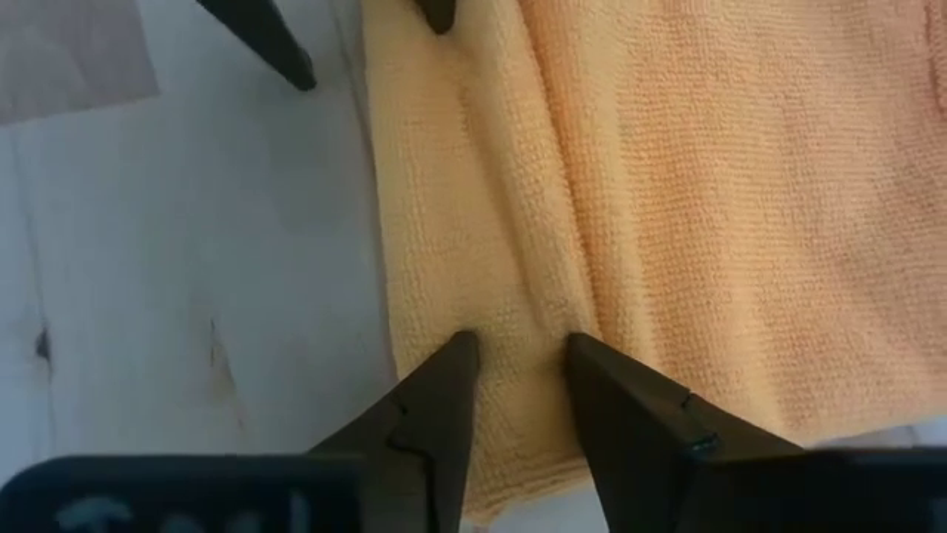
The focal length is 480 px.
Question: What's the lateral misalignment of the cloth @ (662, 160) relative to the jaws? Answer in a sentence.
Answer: Compared with the fingertips, the cloth sits off to the side by 38 mm right.

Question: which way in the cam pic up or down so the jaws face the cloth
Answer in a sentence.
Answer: For the fingers to point right at the cloth, the wrist-cam view says move up.

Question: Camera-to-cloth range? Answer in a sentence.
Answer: Seen from the camera, the cloth lies at a depth of 124 mm.

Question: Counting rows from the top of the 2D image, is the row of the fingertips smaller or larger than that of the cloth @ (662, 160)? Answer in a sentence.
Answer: The row number is larger for the fingertips.

